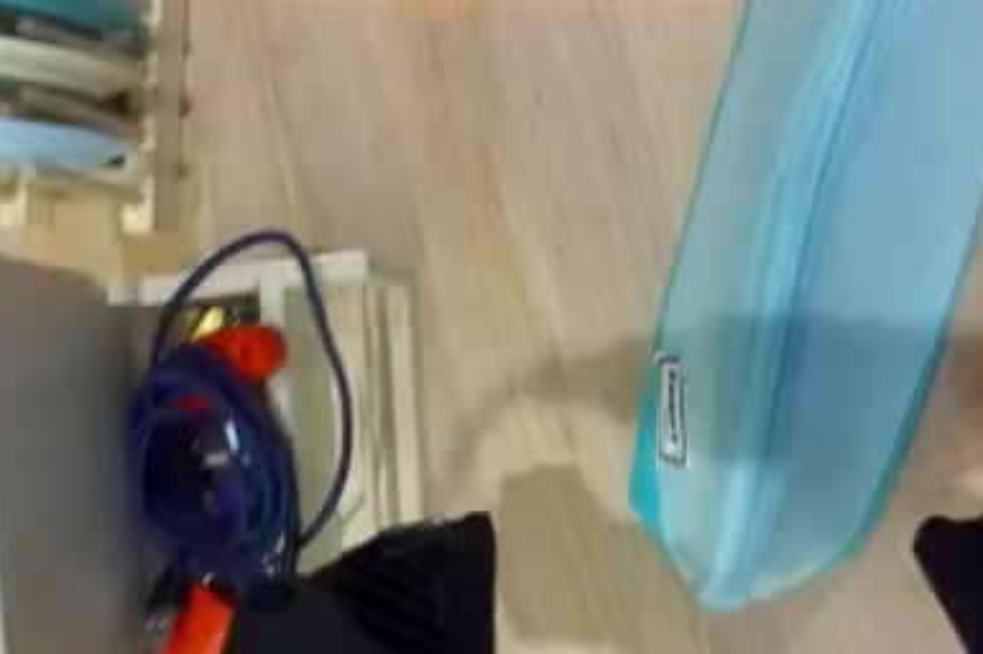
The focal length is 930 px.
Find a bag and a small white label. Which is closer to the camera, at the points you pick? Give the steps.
Bag: at (871, 80), depth ≈ 21.8 cm
Small white label: at (672, 387), depth ≈ 27.7 cm
Compare the depths: 21.8 < 27.7
Closer: bag
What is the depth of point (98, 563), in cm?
32.7
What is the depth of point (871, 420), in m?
0.26
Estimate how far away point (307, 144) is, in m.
0.37
